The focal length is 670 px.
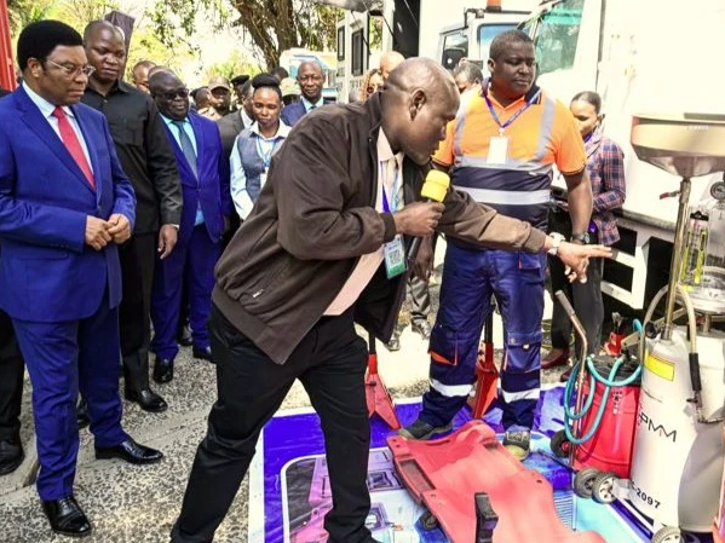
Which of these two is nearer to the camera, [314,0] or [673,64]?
[673,64]

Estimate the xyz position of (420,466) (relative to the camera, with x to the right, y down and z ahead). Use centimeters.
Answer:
(26, 87, 300)

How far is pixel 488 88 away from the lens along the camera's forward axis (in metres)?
3.22

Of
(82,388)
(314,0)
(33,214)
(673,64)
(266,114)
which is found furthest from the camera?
(314,0)

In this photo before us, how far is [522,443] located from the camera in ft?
10.6

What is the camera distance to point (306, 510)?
2836mm

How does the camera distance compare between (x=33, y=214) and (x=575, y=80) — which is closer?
(x=33, y=214)

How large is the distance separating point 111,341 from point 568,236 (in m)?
3.03

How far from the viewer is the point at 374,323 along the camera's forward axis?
250cm

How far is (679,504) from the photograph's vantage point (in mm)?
2529

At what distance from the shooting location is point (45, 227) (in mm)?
2633

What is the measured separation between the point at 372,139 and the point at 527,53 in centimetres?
137

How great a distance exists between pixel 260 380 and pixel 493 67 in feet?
6.19

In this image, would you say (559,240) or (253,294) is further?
(559,240)

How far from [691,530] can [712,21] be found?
2521mm

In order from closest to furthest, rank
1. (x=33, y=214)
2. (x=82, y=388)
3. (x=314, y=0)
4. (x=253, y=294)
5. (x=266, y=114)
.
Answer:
(x=253, y=294), (x=33, y=214), (x=82, y=388), (x=266, y=114), (x=314, y=0)

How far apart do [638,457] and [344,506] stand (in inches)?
48.0

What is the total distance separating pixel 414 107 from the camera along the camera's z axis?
2004 millimetres

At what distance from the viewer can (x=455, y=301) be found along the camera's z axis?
3266mm

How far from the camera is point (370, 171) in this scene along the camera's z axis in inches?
82.9

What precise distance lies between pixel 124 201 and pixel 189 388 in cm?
166

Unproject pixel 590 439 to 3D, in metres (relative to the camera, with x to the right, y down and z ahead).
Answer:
(1.01, 0.75, 2.92)

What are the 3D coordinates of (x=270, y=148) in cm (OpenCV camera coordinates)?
(-61, -83, 456)
